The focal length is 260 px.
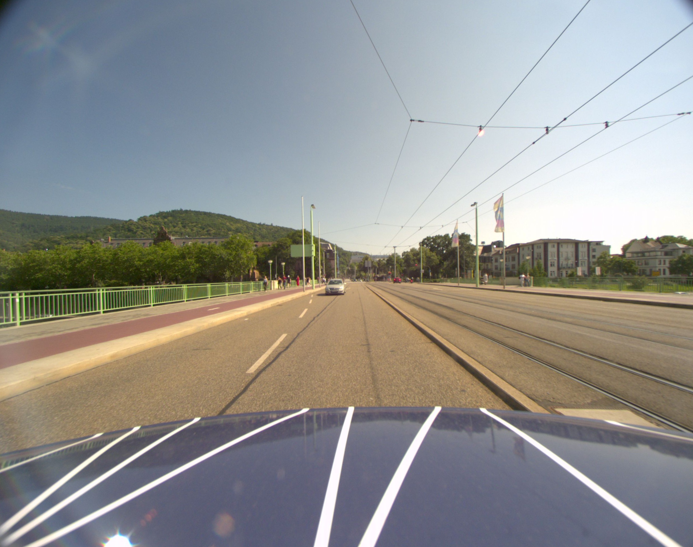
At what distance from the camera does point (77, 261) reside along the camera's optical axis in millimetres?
70137

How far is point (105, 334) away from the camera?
23.9 feet

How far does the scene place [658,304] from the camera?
40.0 ft

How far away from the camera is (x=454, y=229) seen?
37998 mm

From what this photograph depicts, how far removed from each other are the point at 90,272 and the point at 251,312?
317 ft

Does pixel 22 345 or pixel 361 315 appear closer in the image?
pixel 22 345

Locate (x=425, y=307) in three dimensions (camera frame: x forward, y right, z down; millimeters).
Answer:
(12373, 3869, 1665)

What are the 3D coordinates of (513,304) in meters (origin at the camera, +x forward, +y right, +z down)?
(13.09, 8.71, 1.61)

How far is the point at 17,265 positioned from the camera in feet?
231

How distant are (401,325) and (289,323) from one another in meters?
4.14

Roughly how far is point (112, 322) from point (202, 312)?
3202 millimetres

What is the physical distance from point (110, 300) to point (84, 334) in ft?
14.1

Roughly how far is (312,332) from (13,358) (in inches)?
246

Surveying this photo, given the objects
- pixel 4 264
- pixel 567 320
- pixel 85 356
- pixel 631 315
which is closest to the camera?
pixel 85 356

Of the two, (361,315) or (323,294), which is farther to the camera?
(323,294)

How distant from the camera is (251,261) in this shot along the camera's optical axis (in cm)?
7613

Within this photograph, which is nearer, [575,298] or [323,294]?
[575,298]

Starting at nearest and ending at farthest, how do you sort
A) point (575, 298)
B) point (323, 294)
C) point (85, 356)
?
1. point (85, 356)
2. point (575, 298)
3. point (323, 294)

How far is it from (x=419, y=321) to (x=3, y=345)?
36.0ft

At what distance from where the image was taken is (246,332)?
27.2 ft

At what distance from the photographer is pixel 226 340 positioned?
735cm

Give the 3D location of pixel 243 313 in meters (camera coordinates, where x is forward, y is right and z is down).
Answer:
(11.53, -4.59, 1.79)

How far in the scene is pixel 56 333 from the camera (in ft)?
24.8
